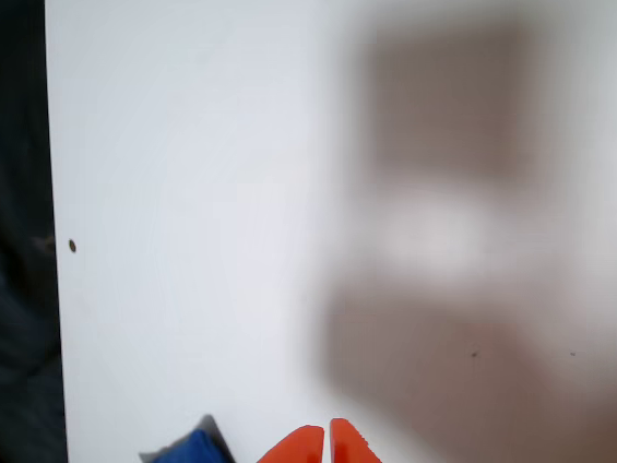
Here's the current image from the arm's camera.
Query: How far away does the spot at pixel 263,31 sit from the point where this was shot?
Result: The depth is 11.7cm.
Query: Compute the norm of the vector from the spot at pixel 601,75 to the spot at pixel 105,435.
Result: That's roughly 30.9cm.
Query: Looking at this photo, what's the depth of the spot at pixel 159,51?
Result: Close to 14.5cm.
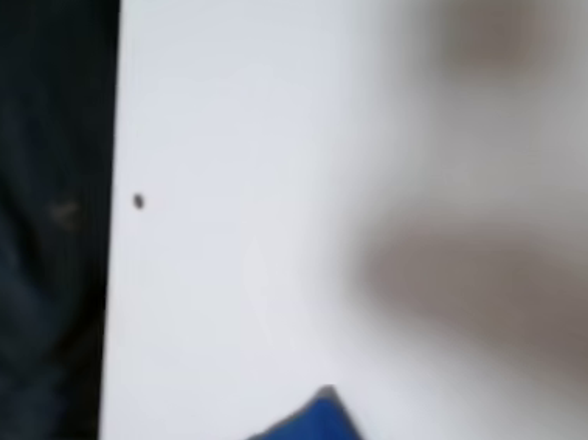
Query: How far away does the spot at pixel 504,95 sit from the point where this was shot?
Result: The depth is 16.9cm.
Query: Compute the norm of the vector from the spot at pixel 123,188 to the spot at pixel 255,244.
Result: That's roughly 9.1cm.
Query: Looking at this photo, what's the depth of the spot at pixel 145,8?
Result: Close to 24.3cm.
